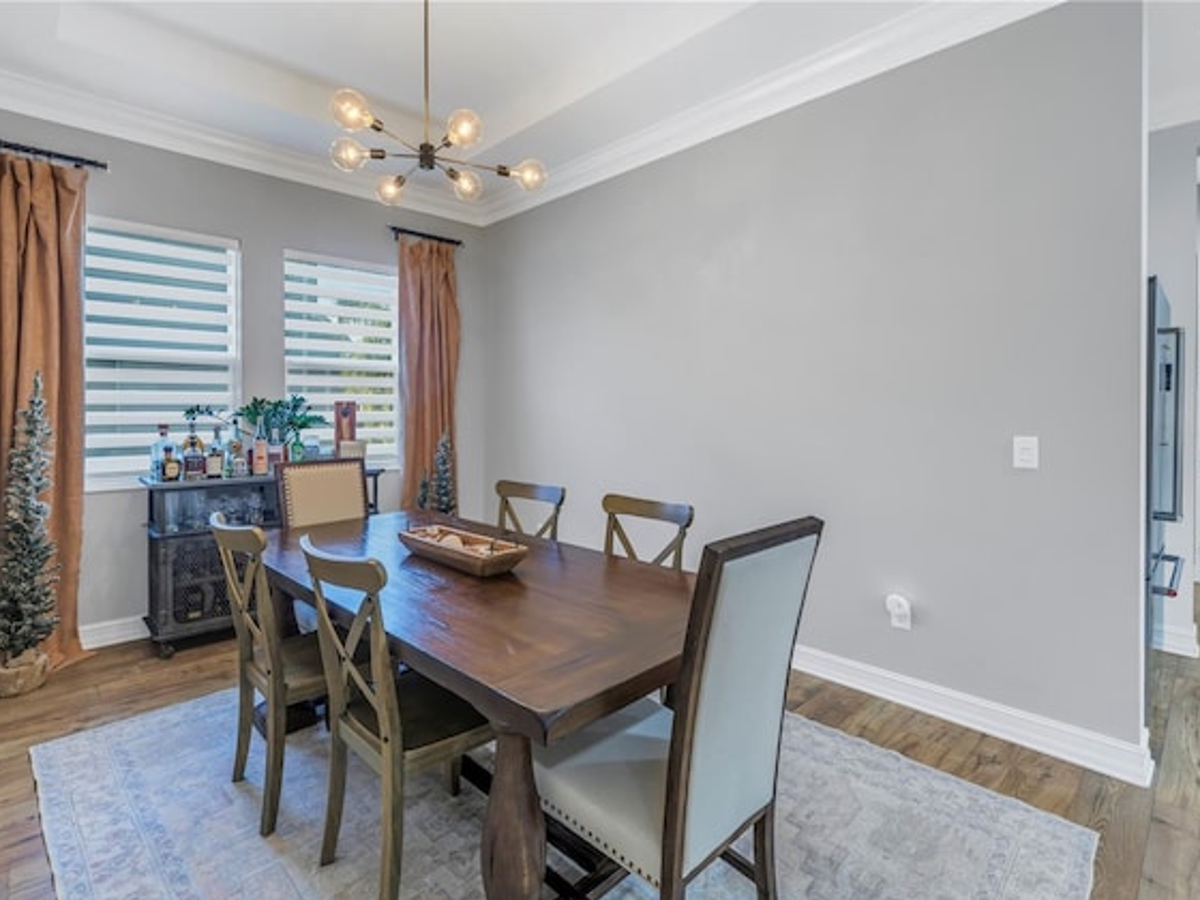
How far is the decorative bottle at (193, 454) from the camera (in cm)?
340.2
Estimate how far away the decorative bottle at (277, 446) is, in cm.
374.6
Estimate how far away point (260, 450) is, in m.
3.602
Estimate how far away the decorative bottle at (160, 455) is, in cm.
336.1
